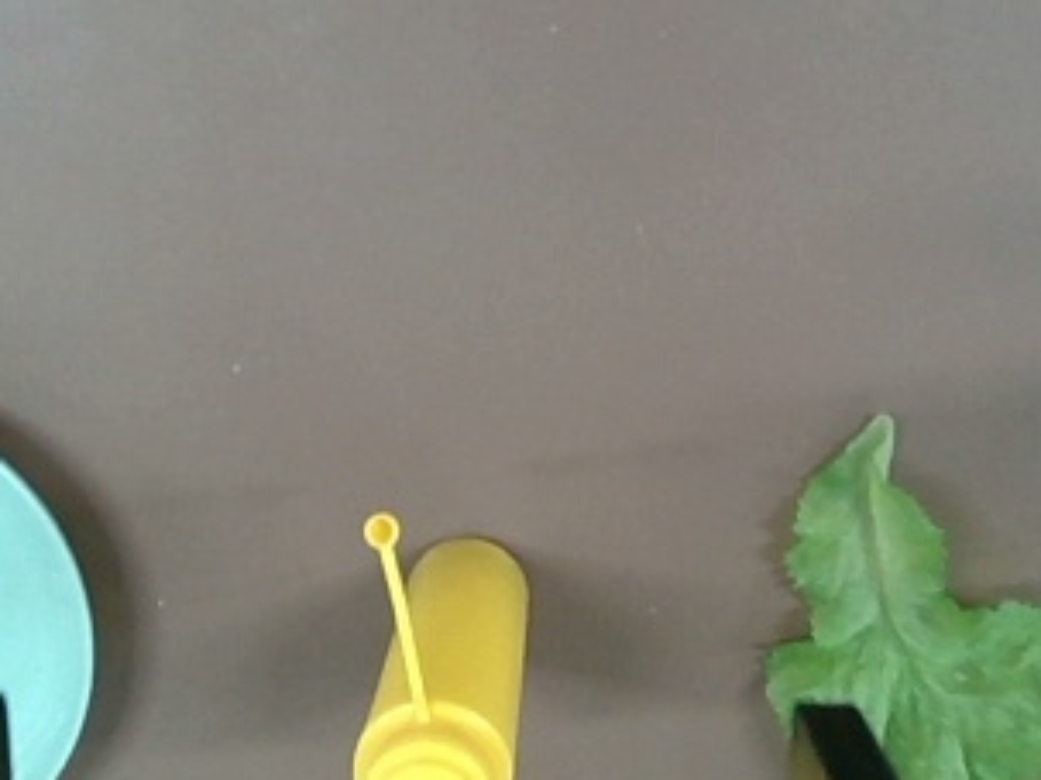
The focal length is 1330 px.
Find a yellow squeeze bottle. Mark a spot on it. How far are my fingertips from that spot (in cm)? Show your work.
Where the fingertips would meet: pixel (412, 734), depth ≈ 16.4 cm
Yellow squeeze bottle: pixel (434, 757), depth ≈ 38.1 cm
Forward = object depth − fingertip depth = 38.1 − 16.4 = 21.7 cm
Right of the fingertips ≈ -0.8 cm
Down from the fingertips ≈ 8.6 cm
Distance = √(forward² + right² + down²) = √(21.7² + (-0.8)² + 8.6²) = 23.4 cm
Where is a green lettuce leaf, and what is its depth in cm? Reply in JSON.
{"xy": [977, 699], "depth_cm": 51.2}
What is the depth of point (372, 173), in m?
0.504
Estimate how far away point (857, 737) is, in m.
0.136
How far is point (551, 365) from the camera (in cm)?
51.2
